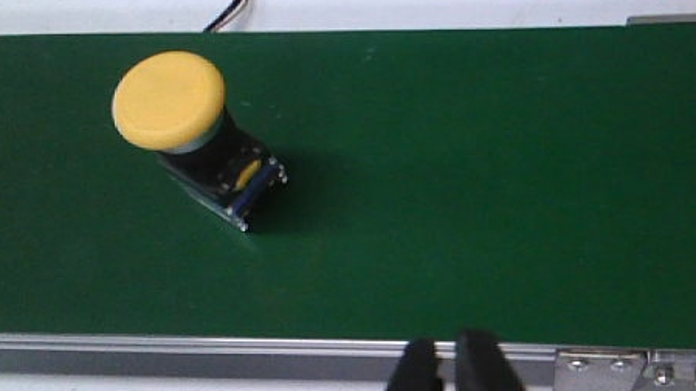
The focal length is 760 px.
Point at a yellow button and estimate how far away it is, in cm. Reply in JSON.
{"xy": [169, 96], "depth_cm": 24.9}
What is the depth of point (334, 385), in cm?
35.5
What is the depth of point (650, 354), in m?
0.28
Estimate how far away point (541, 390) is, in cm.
34.3
